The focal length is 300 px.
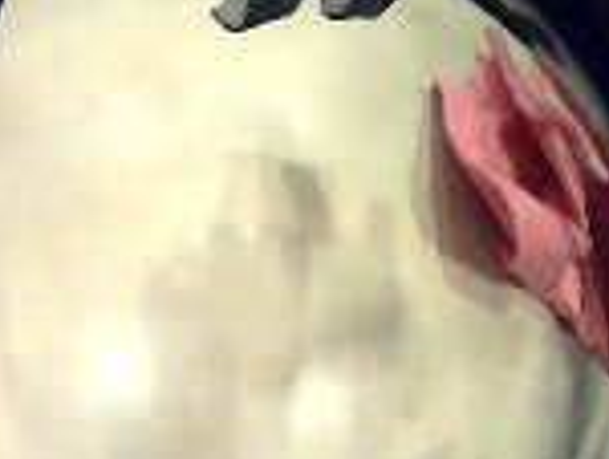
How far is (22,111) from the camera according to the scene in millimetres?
175

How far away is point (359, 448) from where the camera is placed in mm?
176

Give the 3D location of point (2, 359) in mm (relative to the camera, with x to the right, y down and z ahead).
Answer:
(-191, 69, 119)

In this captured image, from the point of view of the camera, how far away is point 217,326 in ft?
0.550

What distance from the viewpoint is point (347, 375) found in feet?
0.603

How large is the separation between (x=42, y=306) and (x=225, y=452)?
15.4cm

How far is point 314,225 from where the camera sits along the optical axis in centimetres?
20.1

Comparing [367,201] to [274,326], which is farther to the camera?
[367,201]

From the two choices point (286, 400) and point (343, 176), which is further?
point (343, 176)

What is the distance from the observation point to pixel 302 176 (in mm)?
207

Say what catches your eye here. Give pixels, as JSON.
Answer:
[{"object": "clothing", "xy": [554, 201]}]

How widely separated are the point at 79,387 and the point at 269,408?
0.403 feet

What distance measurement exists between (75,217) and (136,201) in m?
0.041

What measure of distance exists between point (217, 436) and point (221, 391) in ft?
0.096

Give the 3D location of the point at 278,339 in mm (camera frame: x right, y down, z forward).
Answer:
(-13, 62, 176)

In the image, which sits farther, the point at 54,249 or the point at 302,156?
the point at 302,156

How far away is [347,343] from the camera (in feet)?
0.618

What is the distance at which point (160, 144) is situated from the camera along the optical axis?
0.190 m
